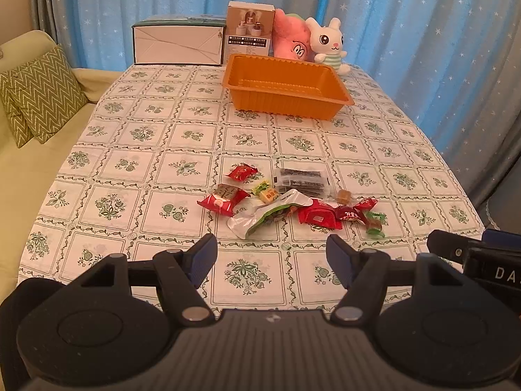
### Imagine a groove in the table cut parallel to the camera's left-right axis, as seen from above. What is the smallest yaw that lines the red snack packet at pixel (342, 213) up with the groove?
6°

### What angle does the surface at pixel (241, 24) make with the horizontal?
87°

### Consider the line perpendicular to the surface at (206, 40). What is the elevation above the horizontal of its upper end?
3°

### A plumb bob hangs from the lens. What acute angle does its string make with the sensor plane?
49°

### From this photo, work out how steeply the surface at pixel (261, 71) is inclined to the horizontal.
79°

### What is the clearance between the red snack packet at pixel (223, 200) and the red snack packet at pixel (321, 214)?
8 centimetres

